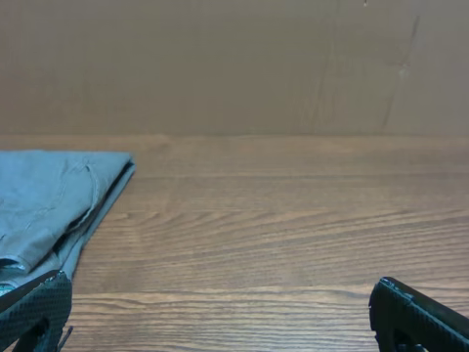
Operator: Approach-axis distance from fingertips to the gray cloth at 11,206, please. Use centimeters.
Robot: About 22.2 centimeters.
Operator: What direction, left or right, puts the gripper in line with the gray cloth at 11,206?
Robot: Confirmed: left.
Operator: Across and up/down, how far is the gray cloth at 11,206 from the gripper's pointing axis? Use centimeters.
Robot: It's 23.1 centimeters to the left and 10.8 centimeters down.
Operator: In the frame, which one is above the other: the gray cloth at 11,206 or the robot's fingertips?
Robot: The gray cloth at 11,206 appears above the robot's fingertips in the frame.
